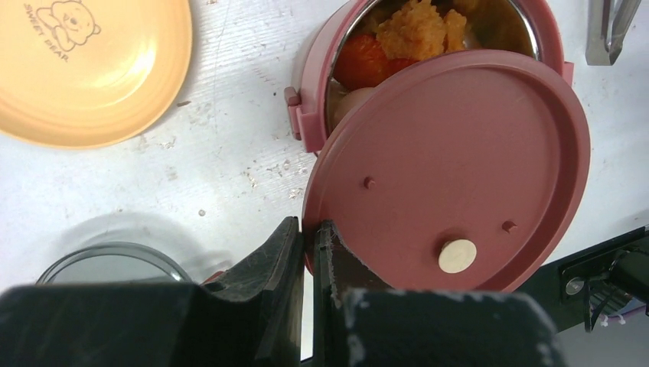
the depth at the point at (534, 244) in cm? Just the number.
18.0
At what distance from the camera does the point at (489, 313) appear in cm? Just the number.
3.1
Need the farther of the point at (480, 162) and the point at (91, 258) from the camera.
point at (91, 258)
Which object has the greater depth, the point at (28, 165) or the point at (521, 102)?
point at (28, 165)
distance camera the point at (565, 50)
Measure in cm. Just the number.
36.0
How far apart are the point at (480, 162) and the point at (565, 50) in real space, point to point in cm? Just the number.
31.5
